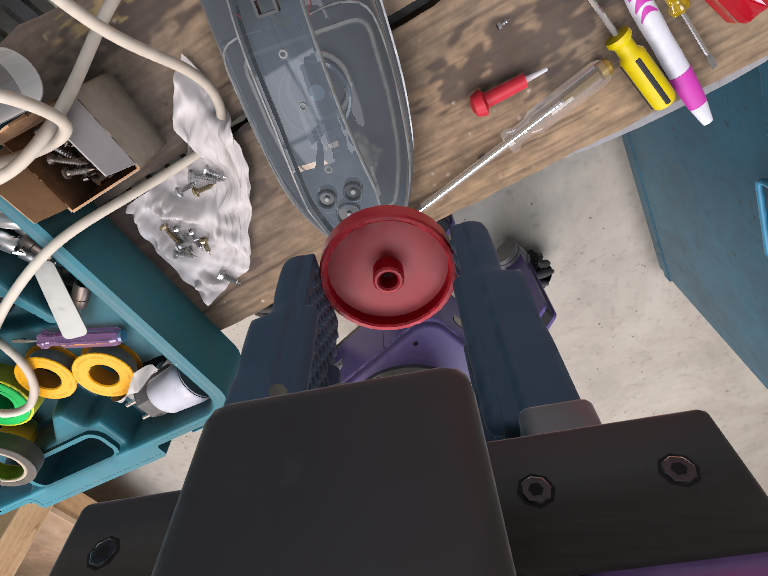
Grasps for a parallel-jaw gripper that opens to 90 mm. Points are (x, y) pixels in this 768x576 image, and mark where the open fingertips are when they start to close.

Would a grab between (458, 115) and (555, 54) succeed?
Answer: Yes

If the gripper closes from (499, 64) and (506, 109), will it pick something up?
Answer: Yes

